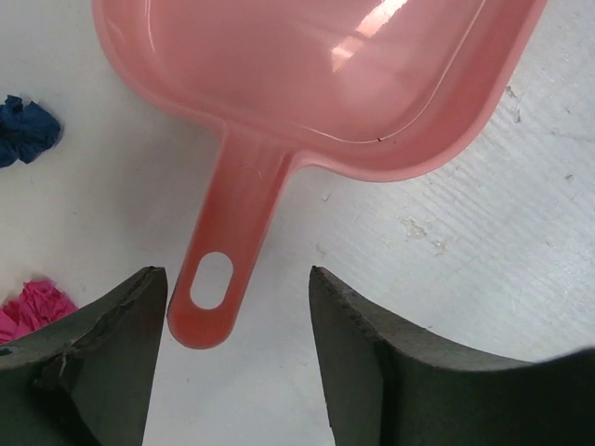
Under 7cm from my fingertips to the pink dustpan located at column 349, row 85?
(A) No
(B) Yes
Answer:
A
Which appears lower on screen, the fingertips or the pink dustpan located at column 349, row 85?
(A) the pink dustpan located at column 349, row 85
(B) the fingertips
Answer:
B
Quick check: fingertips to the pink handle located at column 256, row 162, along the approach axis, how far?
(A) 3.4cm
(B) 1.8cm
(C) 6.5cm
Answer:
A
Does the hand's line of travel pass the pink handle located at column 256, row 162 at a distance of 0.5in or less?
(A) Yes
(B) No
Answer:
B
